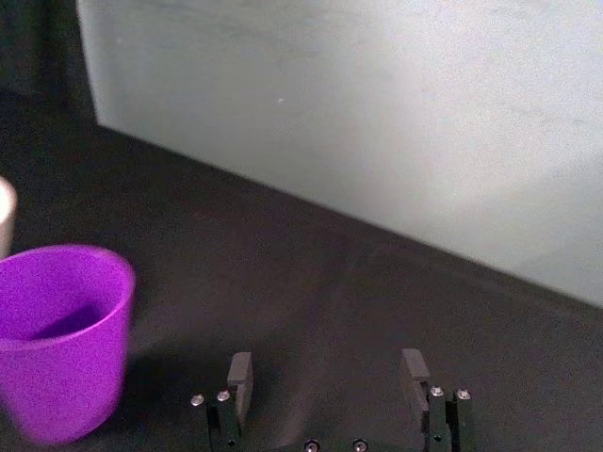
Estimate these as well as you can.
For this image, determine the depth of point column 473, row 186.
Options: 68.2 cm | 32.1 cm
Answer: 68.2 cm
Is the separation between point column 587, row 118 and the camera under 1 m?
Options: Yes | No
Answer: Yes
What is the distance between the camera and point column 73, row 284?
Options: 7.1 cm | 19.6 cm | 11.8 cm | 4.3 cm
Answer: 19.6 cm
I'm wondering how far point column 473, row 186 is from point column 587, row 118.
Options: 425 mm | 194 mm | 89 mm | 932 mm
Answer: 194 mm
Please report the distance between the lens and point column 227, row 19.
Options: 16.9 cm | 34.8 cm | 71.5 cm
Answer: 71.5 cm
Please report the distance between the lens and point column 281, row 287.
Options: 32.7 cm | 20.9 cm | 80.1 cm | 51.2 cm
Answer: 32.7 cm
